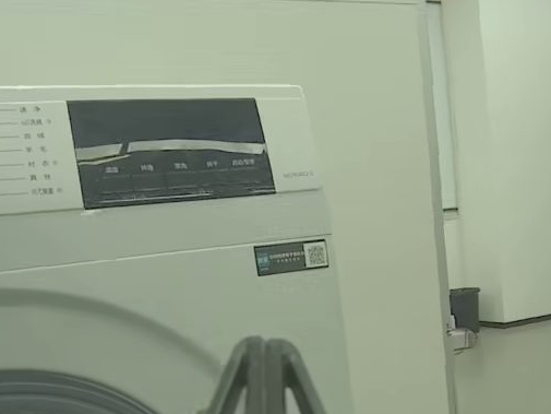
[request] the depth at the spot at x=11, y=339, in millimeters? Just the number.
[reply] 300
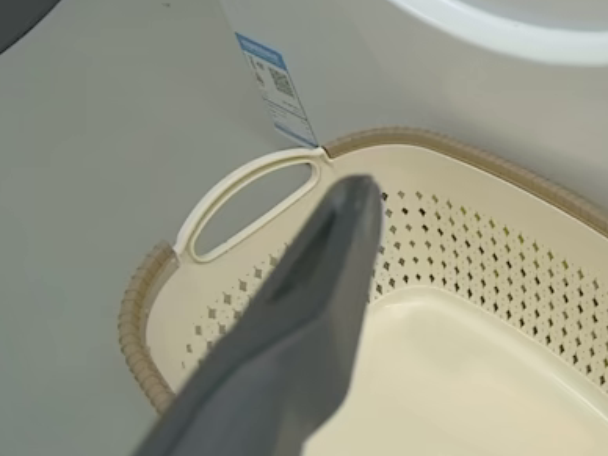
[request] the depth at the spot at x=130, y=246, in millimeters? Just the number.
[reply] 702
